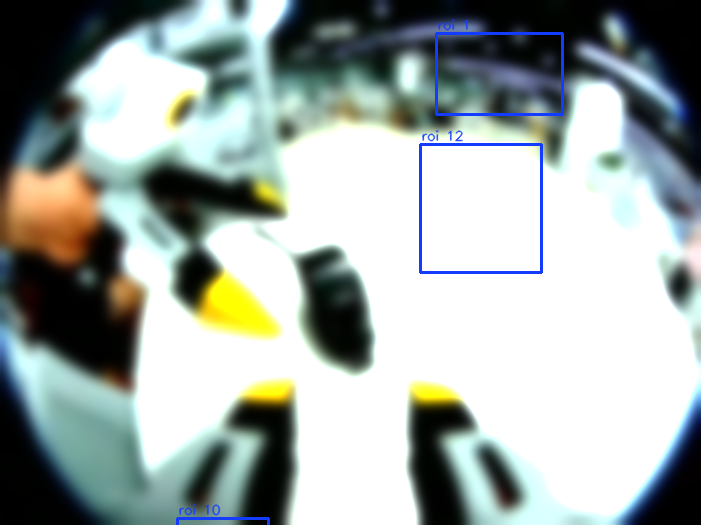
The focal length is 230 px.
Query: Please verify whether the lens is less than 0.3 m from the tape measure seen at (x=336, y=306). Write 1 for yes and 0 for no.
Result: 1
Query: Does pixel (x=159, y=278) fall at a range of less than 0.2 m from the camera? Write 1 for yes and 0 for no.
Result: 1
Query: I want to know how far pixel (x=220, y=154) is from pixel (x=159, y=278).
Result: Roughly 0.969 m.
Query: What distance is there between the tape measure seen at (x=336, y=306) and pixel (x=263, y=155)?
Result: Roughly 0.812 m.
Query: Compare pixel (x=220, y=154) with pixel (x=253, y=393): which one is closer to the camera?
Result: Pixel (x=253, y=393).
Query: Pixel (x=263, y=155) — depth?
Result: Roughly 0.749 m.
